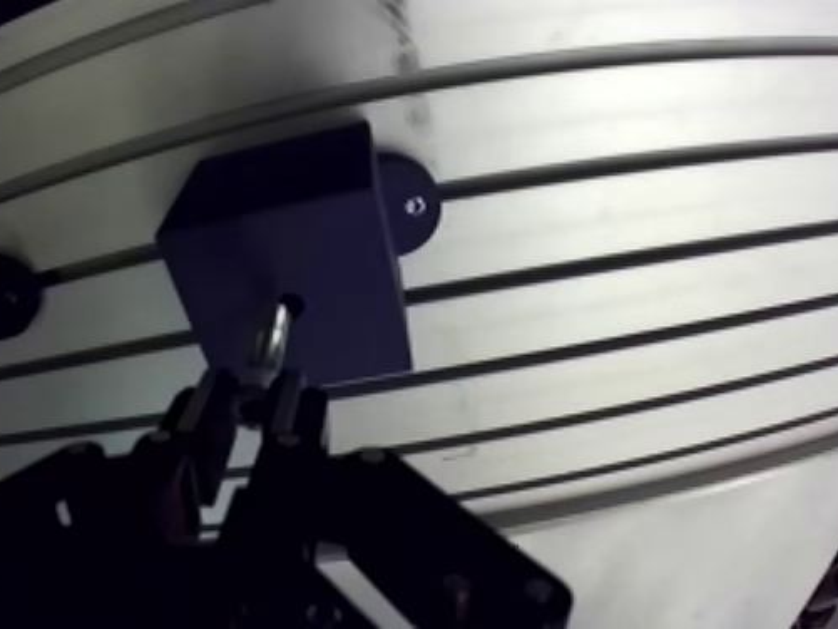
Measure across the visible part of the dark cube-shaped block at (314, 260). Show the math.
Real size: about 7.4 cm
Edge pixels: (178, 289), (390, 245)
Size in pixels = sqrt((390 - 178)^2 + (289 - 245)^2) = 217 px
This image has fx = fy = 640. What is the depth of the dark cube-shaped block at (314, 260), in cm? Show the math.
Depth = focal length * real size / size in pixels = 640 * 7.4 / 217 = 21.8 cm
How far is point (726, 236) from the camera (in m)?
0.29
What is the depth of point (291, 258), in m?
0.21
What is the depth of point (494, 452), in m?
0.36
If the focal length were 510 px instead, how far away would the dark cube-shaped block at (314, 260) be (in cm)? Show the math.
Depth = focal length * real size / size in pixels = 510 * 7.4 / 217 = 17.4 cm
